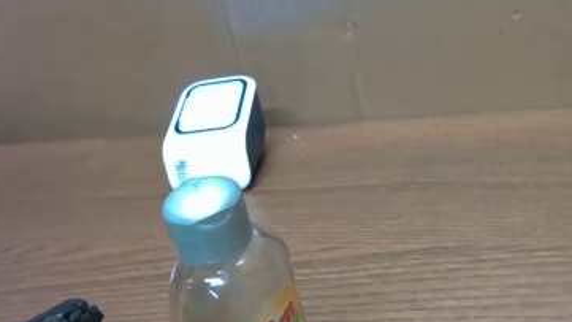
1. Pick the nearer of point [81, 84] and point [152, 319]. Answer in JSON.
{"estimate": "point [152, 319]"}
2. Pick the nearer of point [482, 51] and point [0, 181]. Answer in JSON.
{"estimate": "point [482, 51]"}
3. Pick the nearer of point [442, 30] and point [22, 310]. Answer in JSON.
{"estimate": "point [22, 310]"}
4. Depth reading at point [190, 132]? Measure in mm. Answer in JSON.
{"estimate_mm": 555}
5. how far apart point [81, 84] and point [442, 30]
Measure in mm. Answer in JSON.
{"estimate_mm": 522}
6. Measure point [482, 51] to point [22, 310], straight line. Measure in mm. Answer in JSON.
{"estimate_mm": 511}
